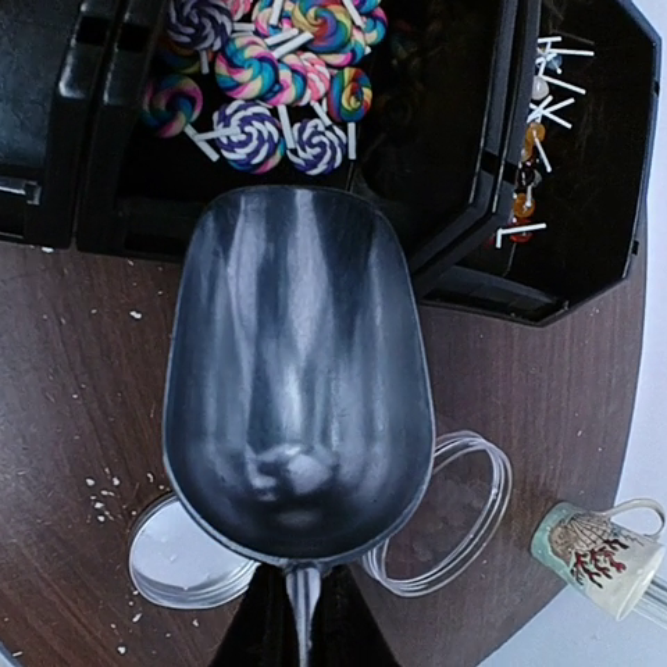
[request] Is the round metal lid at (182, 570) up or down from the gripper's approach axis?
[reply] In the gripper frame, the vertical direction toward the round metal lid at (182, 570) is down.
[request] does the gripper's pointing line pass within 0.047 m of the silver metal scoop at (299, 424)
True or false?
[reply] True.
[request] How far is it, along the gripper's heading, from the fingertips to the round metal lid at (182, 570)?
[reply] That'd be 107 mm.
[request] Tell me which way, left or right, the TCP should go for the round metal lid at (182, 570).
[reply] left
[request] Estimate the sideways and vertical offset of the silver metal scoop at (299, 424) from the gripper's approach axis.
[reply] Move the gripper 1 mm to the left and 25 mm up.
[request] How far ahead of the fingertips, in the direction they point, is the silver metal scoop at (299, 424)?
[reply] 25 mm ahead.
